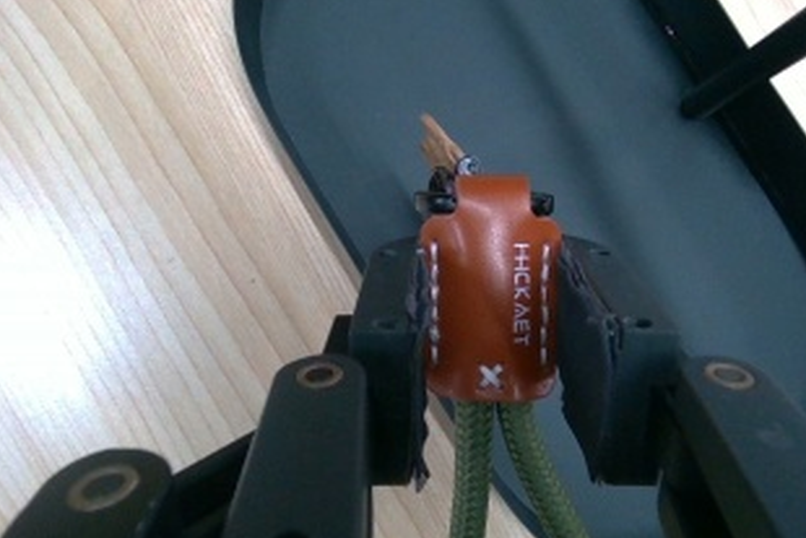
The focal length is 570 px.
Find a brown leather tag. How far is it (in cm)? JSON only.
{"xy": [490, 245], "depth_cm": 9.3}
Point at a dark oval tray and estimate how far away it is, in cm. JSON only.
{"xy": [500, 37], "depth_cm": 22.2}
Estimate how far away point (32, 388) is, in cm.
20.4
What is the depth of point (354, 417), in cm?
6.3
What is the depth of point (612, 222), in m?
0.218
